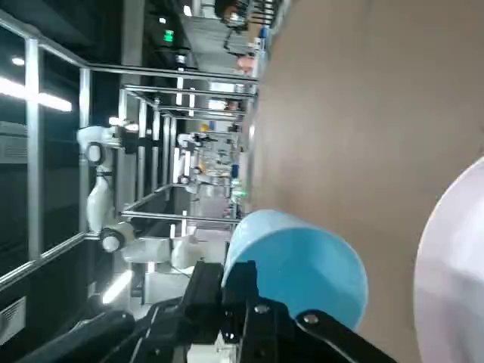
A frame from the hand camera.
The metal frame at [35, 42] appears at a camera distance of 139.0 centimeters.
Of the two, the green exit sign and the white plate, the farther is the green exit sign.
